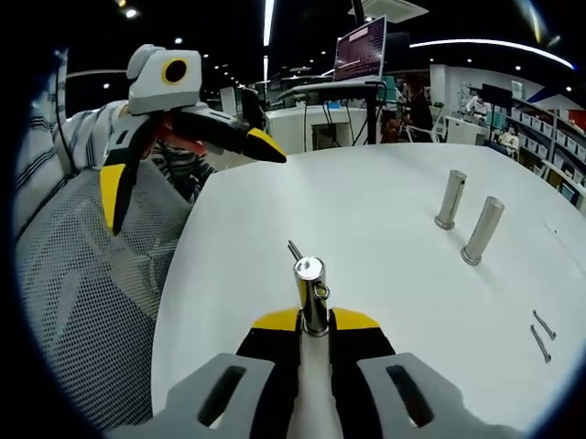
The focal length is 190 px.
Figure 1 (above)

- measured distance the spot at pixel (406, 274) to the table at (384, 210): 9.6 cm
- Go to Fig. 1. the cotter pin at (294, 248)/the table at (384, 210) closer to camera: the cotter pin
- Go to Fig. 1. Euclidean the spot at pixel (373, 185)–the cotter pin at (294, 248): 16.8 cm
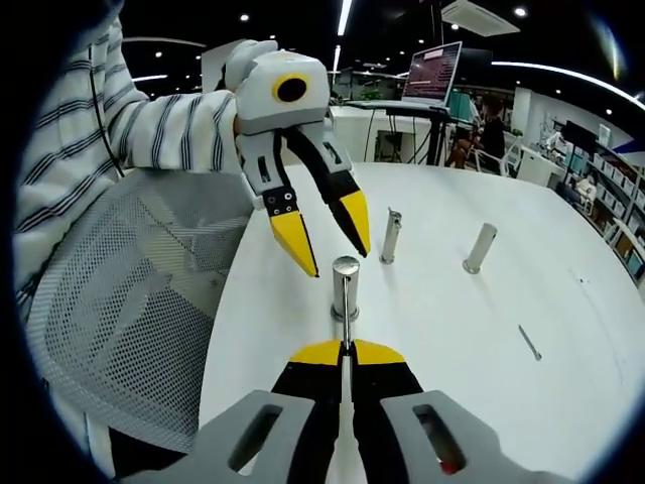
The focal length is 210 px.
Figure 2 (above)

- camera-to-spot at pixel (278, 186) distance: 14.6 cm
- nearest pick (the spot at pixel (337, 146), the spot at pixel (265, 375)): the spot at pixel (265, 375)
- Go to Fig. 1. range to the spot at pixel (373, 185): 27.4 cm
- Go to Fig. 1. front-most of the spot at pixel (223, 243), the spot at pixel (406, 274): the spot at pixel (406, 274)
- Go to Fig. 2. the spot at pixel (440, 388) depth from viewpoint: 13.1 cm
